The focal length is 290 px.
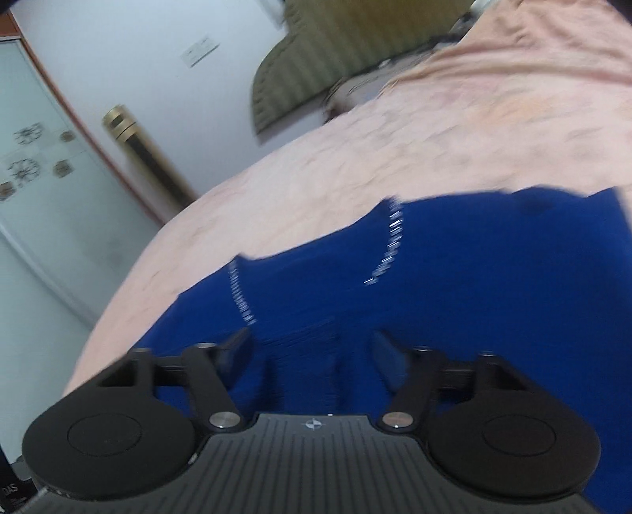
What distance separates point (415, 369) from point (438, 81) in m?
0.511

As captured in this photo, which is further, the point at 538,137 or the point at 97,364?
the point at 97,364

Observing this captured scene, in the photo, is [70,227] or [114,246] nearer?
[70,227]

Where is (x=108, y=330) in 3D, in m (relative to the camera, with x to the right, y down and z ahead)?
(-0.379, 0.122, 0.444)

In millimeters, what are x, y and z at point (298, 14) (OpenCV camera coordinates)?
(-61, -1086, 933)

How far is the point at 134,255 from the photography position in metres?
1.175

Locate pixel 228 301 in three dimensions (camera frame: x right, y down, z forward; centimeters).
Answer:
(-7.8, 3.5, 26.8)

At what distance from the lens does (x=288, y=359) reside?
0.589 feet

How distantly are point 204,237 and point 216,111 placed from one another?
1.026 m

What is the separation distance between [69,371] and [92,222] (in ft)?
2.133

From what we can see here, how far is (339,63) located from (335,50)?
63 millimetres

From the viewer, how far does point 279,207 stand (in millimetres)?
374

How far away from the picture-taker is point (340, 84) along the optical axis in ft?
3.563

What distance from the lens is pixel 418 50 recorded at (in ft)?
3.294

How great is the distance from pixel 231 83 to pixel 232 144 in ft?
0.986

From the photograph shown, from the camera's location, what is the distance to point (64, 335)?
69.4 cm

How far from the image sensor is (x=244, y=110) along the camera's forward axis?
1.207 metres

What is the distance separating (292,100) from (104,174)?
1.011 m

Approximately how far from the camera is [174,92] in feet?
3.624

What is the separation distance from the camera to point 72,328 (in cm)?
73.6

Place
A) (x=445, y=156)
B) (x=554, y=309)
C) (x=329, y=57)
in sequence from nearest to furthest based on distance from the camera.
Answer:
(x=554, y=309)
(x=445, y=156)
(x=329, y=57)

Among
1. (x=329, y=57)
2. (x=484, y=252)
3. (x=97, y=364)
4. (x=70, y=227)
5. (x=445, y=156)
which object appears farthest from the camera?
(x=329, y=57)

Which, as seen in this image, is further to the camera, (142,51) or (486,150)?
(142,51)
